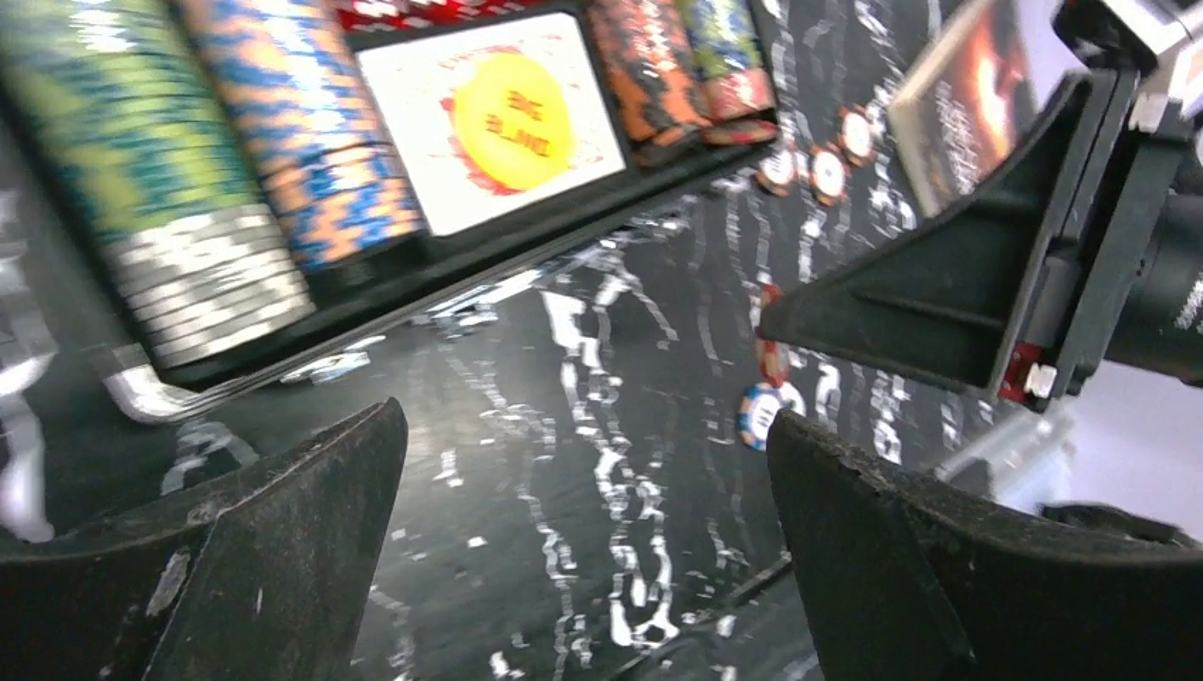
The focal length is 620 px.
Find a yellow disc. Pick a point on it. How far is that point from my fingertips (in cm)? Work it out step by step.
Where the fingertips would meet: pixel (580, 419), depth ≈ 14.9 cm
Yellow disc: pixel (511, 107), depth ≈ 22.2 cm
Ahead = object depth − fingertip depth = 22.2 − 14.9 = 7.3 cm
Right of the fingertips ≈ -2.6 cm
Down from the fingertips ≈ -10.4 cm
Straight-line distance = √(ahead² + right² + down²) = √(7.3² + (-2.6)² + (-10.4)²) = 13.0 cm
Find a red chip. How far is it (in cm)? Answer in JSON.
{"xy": [771, 369], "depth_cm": 36.6}
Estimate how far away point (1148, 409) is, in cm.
58.0
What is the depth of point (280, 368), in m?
0.18
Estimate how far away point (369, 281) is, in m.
0.20
